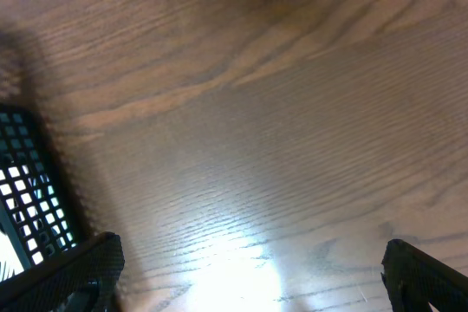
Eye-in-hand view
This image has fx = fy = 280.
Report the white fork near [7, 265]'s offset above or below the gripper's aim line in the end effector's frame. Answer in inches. Shift 6.2 in down.
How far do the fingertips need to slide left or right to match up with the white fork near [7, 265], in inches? Best guess: 10.1 in to the left.
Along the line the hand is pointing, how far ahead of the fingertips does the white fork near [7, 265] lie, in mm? 145 mm ahead.
